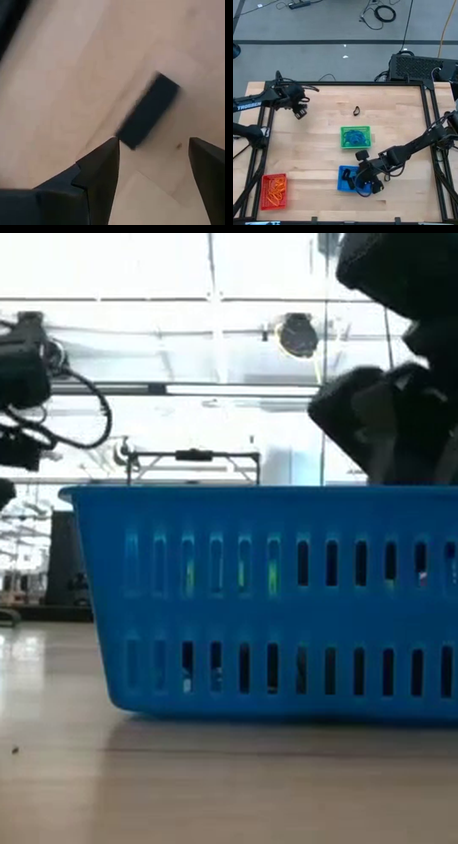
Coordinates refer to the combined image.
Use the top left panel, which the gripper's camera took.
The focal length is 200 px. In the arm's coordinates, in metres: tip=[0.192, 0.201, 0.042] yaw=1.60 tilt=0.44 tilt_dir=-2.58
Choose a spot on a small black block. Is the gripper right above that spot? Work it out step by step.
Small black block: pixel (148, 111)
Where the gripper would land: (165, 141)
Gap right in the picture ≈ -0.010 m
Gap up in the picture ≈ 0.022 m
Picture right, in the arm's axes = (cos(yaw), sin(yaw)) = (cos(1.60), sin(1.60)) = (-0.029, 1.000)
Picture up, in the arm's axes = (-sin(yaw), cos(yaw)) = (-1.000, -0.029)
Move = gap right × picture right + gap up × picture up = -0.010 × (-0.029, 1.000) + 0.022 × (-1.000, -0.029) = (-0.022, -0.011) m
Target = tip + move = (0.192, 0.201) + (-0.022, -0.011) = (0.170, 0.190) m
Length of the move = √((-0.022)² + (-0.011)²) = 0.025 m
Lined up (within 0.02 m)? 0.025 ≥ 0.02, so no
